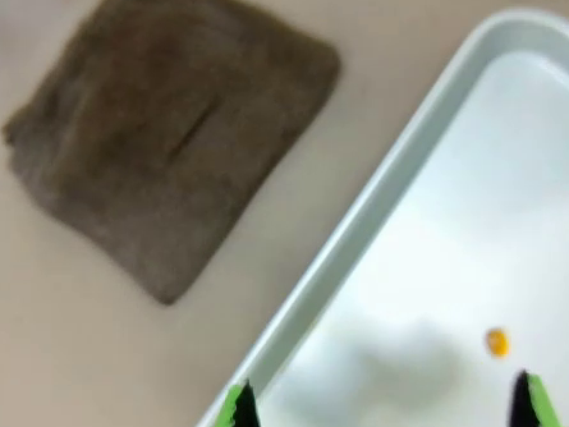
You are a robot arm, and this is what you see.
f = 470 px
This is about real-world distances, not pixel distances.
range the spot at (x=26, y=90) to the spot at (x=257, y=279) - 20.3 centimeters
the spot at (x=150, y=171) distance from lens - 24.3 centimeters
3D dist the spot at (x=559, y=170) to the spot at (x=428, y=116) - 8.5 centimeters
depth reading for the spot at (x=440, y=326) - 22.4 centimeters
